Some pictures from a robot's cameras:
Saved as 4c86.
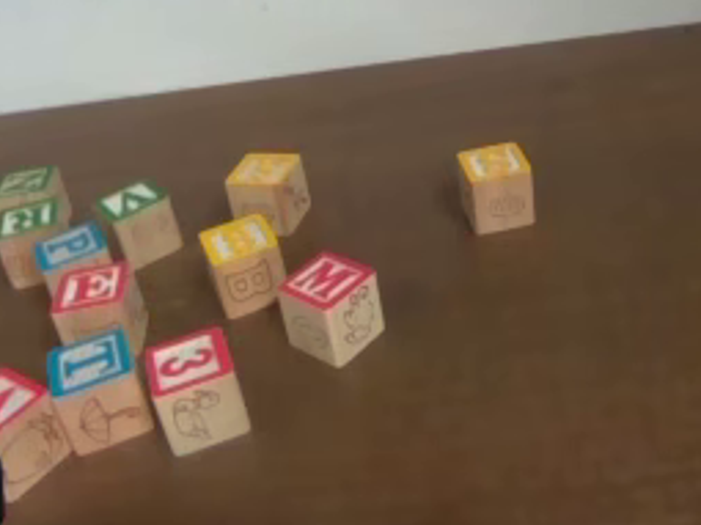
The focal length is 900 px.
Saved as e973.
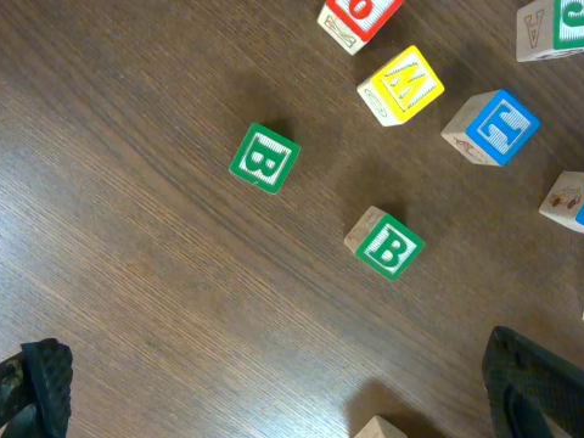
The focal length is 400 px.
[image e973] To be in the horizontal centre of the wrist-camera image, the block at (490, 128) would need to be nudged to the left.
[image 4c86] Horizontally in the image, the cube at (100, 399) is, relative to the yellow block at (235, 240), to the left.
